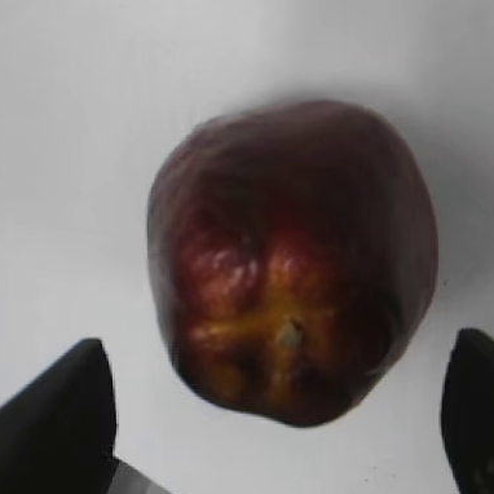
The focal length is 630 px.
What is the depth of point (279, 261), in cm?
10.2
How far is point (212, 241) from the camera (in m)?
0.10
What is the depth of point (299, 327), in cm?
10.4
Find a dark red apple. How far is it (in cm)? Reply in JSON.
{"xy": [291, 230], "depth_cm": 10.2}
